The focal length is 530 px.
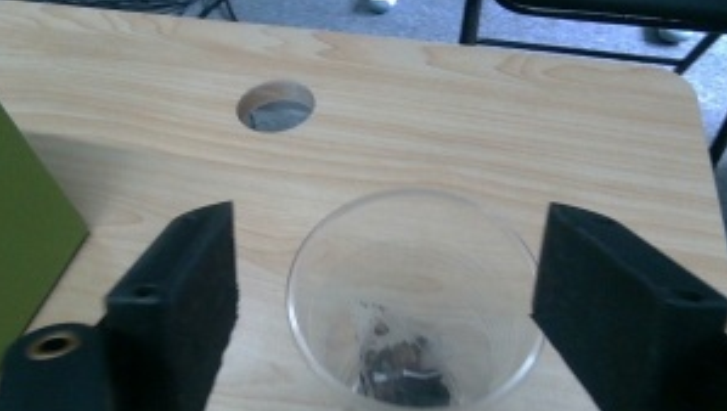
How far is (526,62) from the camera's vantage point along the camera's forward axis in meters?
0.354

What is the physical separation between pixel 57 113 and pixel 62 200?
0.393 ft

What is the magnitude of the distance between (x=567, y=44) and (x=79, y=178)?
123.7 cm

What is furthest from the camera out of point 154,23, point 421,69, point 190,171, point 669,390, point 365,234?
point 154,23

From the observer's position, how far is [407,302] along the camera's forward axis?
0.187m

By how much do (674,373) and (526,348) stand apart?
0.068 metres

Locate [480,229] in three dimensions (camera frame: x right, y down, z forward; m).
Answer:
(0.035, 0.007, 0.163)

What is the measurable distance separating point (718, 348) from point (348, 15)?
150.1 centimetres

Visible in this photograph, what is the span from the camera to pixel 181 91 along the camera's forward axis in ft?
1.137

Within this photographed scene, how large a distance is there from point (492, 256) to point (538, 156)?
0.508 ft

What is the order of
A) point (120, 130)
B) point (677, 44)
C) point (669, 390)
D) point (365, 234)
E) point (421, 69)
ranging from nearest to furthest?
point (669, 390), point (365, 234), point (120, 130), point (421, 69), point (677, 44)

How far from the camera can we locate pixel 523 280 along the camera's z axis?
0.154 m

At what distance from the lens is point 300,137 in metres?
0.315

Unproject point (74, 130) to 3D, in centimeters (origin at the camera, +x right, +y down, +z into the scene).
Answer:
(-18.4, -4.8, 32.6)

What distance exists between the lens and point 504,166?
296mm

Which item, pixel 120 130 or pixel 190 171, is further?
pixel 120 130

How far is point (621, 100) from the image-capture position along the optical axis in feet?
1.073

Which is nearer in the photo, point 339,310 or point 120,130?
point 339,310

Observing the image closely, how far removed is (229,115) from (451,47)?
0.157 m

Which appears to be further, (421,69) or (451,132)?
(421,69)

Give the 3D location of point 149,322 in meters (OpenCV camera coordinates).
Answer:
(-0.028, 0.015, 0.066)

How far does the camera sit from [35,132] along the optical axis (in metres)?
0.326

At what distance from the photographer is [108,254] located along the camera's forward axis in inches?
10.44
